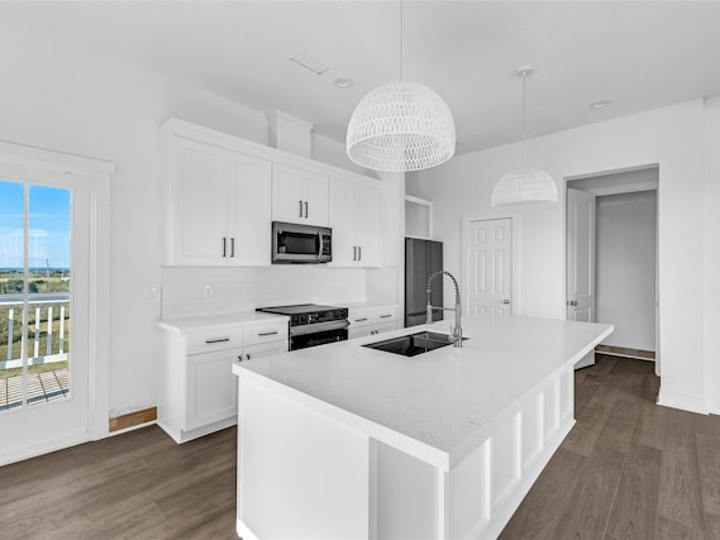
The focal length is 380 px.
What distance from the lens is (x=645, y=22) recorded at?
2.40 meters

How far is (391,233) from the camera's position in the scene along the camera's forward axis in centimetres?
472

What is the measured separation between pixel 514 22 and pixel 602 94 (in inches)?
61.3

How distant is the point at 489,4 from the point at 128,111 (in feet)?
8.88

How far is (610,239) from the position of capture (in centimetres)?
571

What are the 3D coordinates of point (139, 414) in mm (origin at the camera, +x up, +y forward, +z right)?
(-1145, 3009, -1745)

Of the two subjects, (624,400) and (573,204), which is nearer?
(624,400)

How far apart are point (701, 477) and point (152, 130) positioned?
459 cm

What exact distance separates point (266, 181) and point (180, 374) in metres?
1.79

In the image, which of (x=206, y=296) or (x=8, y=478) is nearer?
(x=8, y=478)

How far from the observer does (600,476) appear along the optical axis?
232 centimetres

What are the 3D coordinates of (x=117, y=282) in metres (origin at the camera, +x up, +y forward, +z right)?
(-0.10, 2.90, -1.86)

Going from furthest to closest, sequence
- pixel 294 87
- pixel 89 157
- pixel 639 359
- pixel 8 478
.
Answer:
1. pixel 639 359
2. pixel 294 87
3. pixel 89 157
4. pixel 8 478

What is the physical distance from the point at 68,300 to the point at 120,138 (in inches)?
50.2

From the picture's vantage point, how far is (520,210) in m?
4.59

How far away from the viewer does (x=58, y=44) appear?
2.65m

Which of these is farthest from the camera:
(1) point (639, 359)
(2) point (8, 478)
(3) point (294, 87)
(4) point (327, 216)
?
(1) point (639, 359)

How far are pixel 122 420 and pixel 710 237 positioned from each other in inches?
209

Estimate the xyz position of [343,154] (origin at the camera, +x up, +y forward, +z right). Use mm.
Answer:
(1439, 4695, -202)

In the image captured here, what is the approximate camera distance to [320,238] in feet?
12.6

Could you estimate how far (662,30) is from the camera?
2489 mm

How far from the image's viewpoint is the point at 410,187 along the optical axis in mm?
5711
